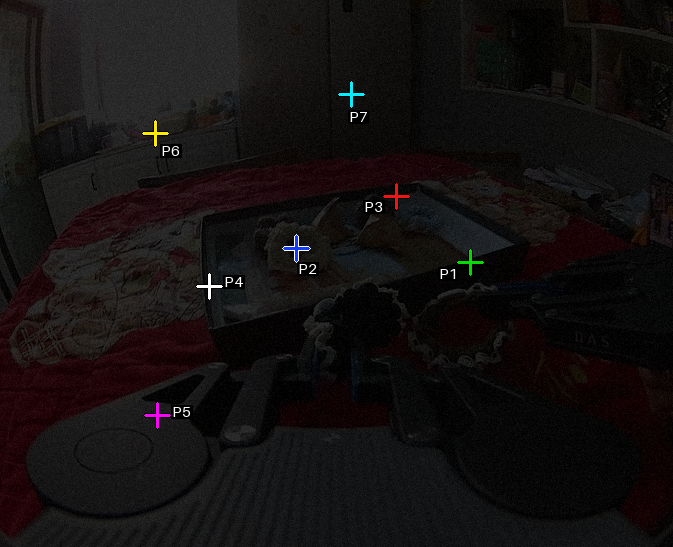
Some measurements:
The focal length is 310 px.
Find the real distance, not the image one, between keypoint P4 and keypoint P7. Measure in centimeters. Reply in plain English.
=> Roughly 146.6 cm in a straight line.
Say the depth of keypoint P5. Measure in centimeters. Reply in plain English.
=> 6.1 cm or so.
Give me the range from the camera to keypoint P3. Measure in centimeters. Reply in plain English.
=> It's about 45.4 cm away.
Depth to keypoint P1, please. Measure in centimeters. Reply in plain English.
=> It's 26.0 cm away.
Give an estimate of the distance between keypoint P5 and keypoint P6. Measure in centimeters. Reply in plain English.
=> 199.6 cm or so.
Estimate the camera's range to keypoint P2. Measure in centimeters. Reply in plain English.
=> I'd estimate 31.4 cm.
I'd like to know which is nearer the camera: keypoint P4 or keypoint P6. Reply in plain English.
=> Should be keypoint P4.
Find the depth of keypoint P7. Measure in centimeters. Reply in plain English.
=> I'd estimate 140.9 cm.
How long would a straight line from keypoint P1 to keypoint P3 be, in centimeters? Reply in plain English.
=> Best guess: 22.1 cm.
